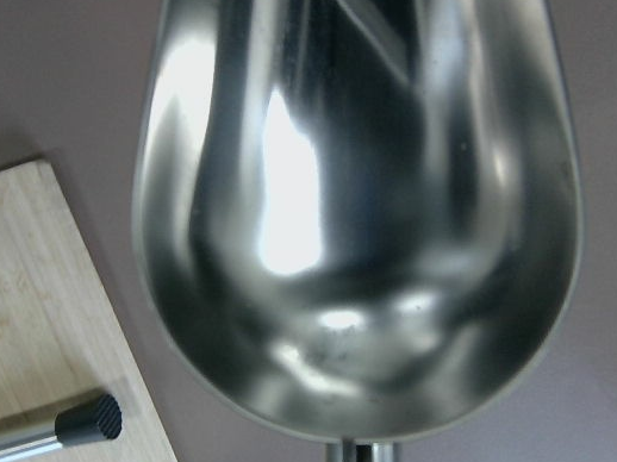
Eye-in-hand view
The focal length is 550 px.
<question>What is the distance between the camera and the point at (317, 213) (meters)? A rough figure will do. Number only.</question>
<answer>0.11</answer>
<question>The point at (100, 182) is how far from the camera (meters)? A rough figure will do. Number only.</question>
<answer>0.37</answer>
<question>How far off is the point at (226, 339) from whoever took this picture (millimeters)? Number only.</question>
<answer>101</answer>
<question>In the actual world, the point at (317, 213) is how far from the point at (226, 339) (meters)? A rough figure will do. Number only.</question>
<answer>0.03</answer>
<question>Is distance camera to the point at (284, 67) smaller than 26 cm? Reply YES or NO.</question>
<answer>YES</answer>
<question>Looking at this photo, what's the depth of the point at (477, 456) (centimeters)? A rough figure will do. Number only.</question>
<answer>39</answer>
